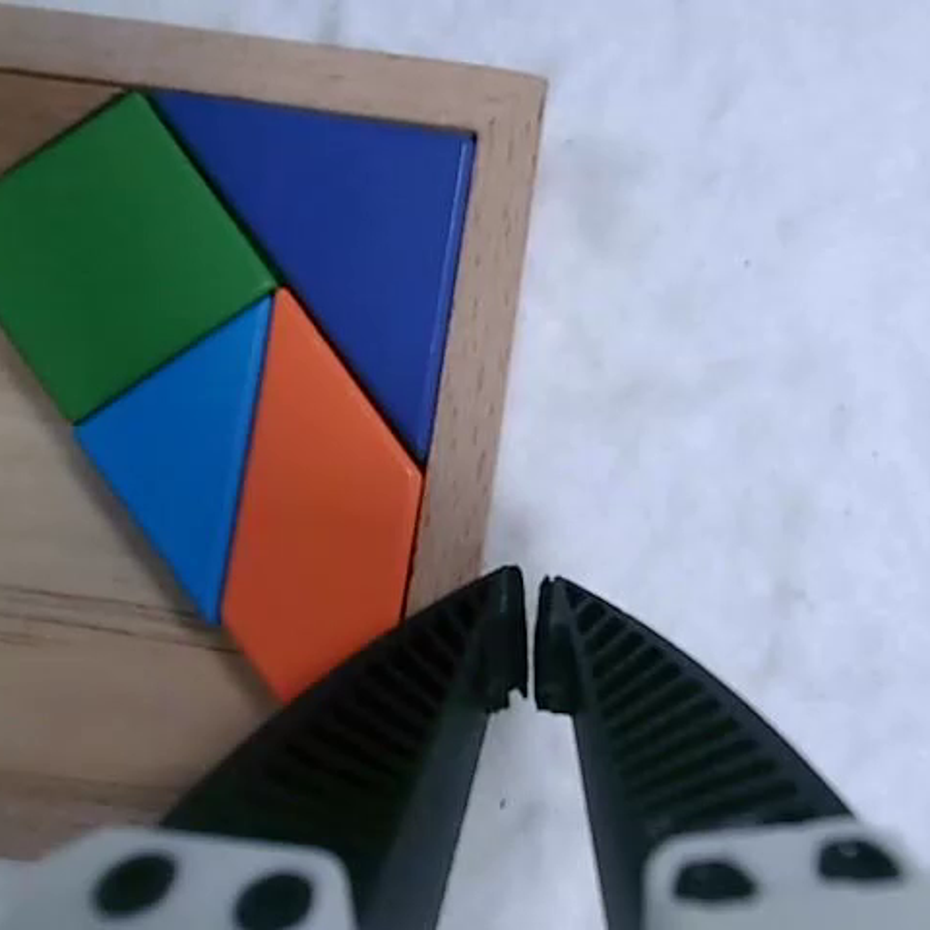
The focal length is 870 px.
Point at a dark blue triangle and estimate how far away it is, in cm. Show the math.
Pixel: (343, 243)
Opposite edges: (285, 280), (471, 141)
Size in pixels = √((471 − 285)² + (280 − 141)²) = 232 px
Physical size ≈ 3.6 cm
Depth = focal length × physical size / size in pixels = 870 × 3.6 / 232 = 13.5 cm
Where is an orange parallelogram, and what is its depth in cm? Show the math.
Pixel: (320, 508)
Opposite edges: (243, 489), (416, 519)
Size in pixels = √((416 − 243)² + (519 − 489)²) = 176 px
Physical size ≈ 2.6 cm
Depth = focal length × physical size / size in pixels = 870 × 2.6 / 176 = 12.9 cm
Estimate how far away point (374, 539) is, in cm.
13.3
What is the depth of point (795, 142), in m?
0.147
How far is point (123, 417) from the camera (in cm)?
13.3
